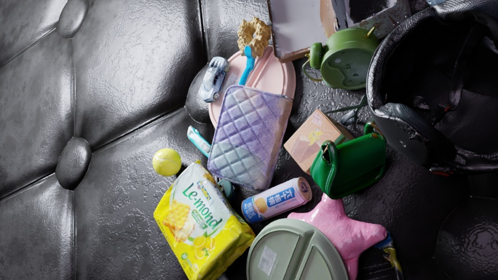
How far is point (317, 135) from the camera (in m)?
0.95
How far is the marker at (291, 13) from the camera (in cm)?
115.5
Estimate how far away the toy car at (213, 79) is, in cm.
120.0
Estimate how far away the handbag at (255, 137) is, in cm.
108.4
